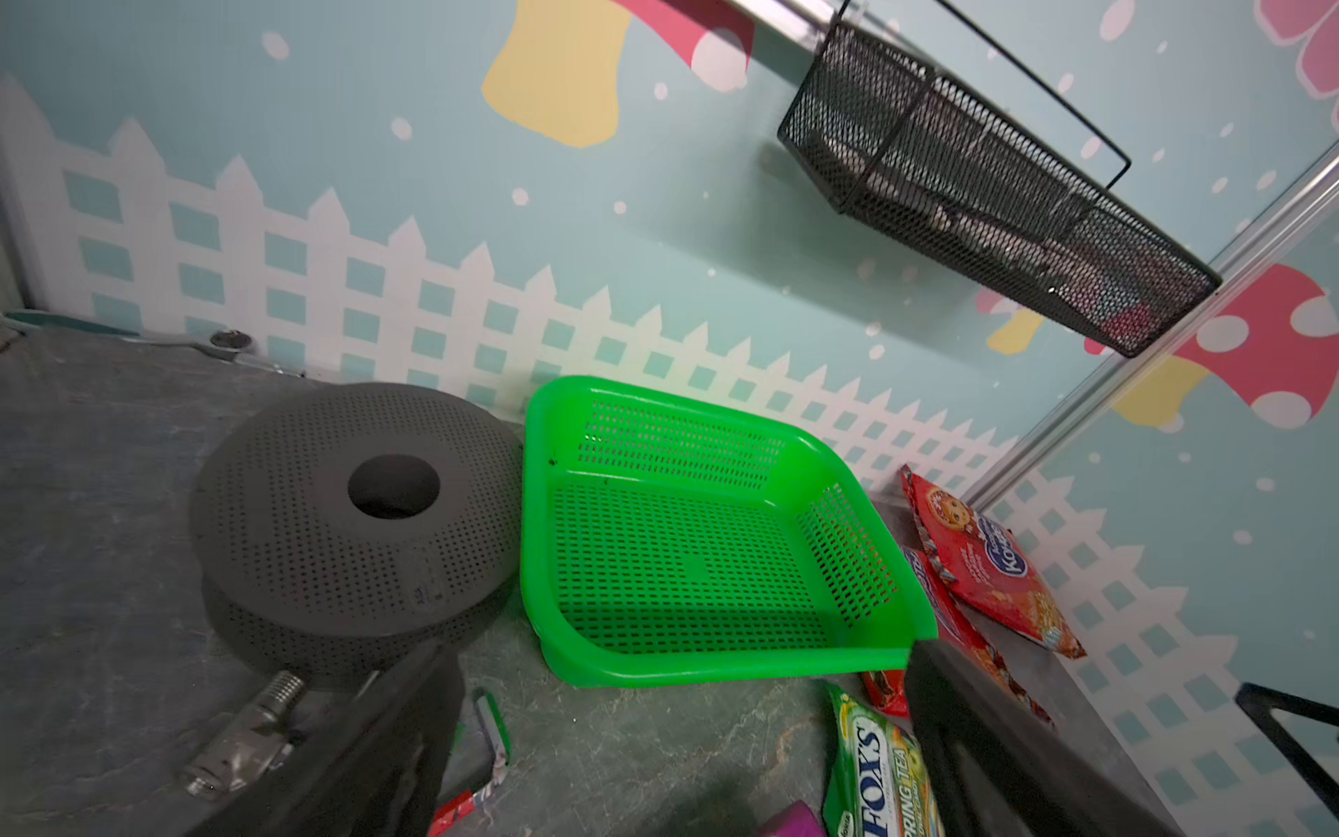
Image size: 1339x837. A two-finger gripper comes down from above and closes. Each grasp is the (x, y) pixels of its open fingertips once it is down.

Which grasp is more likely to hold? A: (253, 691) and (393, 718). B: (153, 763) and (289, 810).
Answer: B

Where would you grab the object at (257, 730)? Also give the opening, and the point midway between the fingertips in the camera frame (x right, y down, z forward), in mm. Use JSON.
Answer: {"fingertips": [[156, 752], [317, 783]], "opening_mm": 75, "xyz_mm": [-227, 176, 243]}

